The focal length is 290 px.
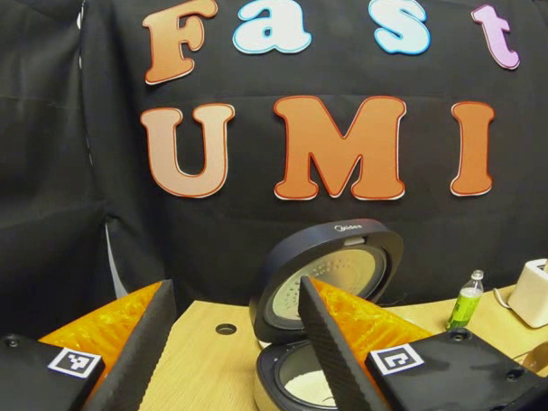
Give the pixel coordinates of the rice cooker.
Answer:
(297,397)

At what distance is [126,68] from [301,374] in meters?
1.118

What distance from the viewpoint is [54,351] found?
0.064 metres

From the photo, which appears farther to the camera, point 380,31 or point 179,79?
point 179,79

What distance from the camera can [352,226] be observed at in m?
0.357

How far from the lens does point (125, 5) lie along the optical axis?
738mm

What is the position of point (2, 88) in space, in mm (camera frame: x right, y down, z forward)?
(-752, -341, 468)

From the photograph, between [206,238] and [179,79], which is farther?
[206,238]

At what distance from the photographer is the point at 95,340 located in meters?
0.085

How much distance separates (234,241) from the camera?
2.928 feet

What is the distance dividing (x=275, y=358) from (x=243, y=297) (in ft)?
1.812

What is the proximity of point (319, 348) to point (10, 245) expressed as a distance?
82.4 centimetres

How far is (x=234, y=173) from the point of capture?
82.4cm

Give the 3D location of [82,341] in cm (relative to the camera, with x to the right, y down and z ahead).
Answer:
(-6.9, 6.4, 8.2)

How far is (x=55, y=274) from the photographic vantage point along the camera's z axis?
695 millimetres

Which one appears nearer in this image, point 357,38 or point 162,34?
point 357,38

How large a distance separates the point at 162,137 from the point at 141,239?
45.7cm

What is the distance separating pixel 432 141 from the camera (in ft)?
2.377
